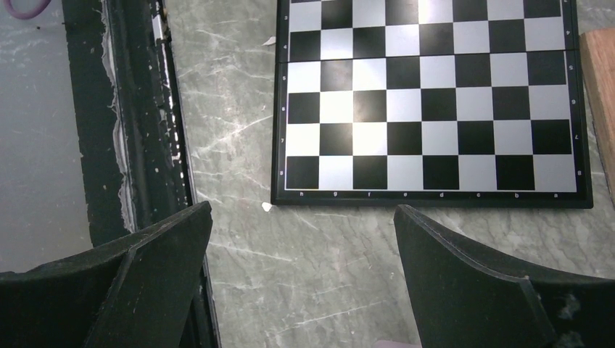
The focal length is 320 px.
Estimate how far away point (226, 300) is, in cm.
31.2
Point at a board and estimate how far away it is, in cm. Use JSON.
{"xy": [430, 117], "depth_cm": 28.9}
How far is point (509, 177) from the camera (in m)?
0.274
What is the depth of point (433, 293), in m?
0.099
